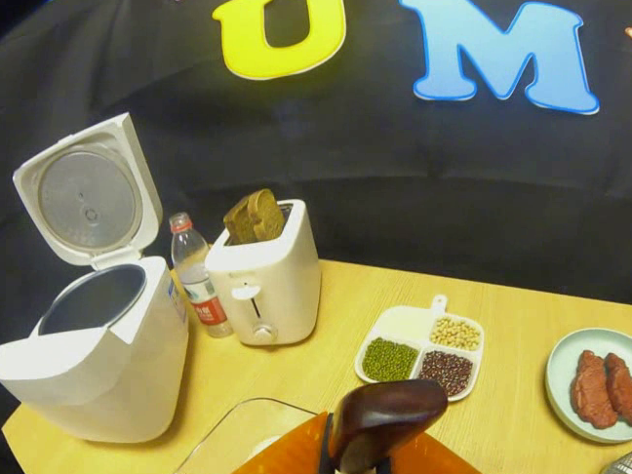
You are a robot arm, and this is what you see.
How much is the distance from the surface at (329, 118) to the pale plate @ (578, 350)?
My estimate is 59.6 cm.
Give me the range from the camera to the small plastic bottle @ (193, 273).
It's about 40.2 cm away.
I want to know how far the pale wooden bench @ (505, 317) is from the camera.
It's about 39.1 cm away.
Using depth, how far is the pale wooden bench @ (505, 317) from the small plastic bottle @ (193, 273)?
It comes to 45.5 cm.
The pale plate @ (578, 350): less than 50 cm from camera? Write 1 for yes and 0 for no.
1
How far away from the viewer does the wooden spoon @ (383, 419) sit?
About 6.7 cm.
Length of the straight line joining the wooden spoon @ (383, 419) and the surface at (127, 328)?
Straight line: 31.7 cm.
How far off is the surface at (566, 379) from whoever took this picture?
Its depth is about 25.0 cm.
